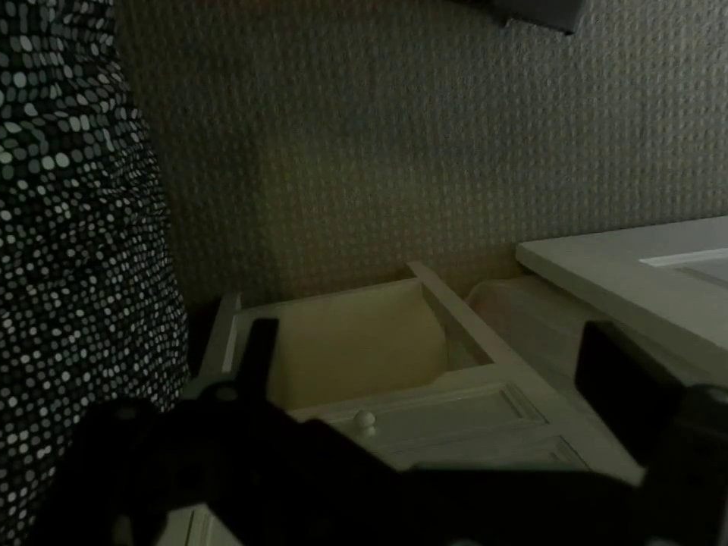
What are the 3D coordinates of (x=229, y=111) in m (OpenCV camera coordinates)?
(-0.217, -0.260, 0.880)

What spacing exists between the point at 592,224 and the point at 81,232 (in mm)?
899

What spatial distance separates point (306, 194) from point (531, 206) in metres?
0.39

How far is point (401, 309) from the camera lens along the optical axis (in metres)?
0.89

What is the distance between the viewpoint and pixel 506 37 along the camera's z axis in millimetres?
913

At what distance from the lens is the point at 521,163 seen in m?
0.97

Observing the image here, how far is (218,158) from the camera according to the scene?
2.945ft

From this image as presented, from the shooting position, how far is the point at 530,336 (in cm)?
79.3

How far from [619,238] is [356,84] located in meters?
0.52

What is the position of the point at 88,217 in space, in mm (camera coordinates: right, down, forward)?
(-174, -35, 339)

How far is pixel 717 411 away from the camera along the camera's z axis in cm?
11.5

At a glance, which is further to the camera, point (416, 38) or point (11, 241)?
point (416, 38)

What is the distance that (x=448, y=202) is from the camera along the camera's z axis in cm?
97.5

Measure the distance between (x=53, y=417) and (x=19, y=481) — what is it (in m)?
0.04

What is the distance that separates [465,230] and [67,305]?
0.76 metres

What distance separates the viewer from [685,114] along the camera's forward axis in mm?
992

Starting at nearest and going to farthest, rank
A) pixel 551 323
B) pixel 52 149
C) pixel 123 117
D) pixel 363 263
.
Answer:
pixel 52 149, pixel 123 117, pixel 551 323, pixel 363 263

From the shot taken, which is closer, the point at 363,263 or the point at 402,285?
the point at 402,285

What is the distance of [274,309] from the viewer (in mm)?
867

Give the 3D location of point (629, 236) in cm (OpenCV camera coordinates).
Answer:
(45.0, -6.3, 99.0)

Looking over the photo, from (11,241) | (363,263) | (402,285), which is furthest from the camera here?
(363,263)

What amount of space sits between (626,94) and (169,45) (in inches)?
29.44

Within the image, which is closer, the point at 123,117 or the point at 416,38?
the point at 123,117
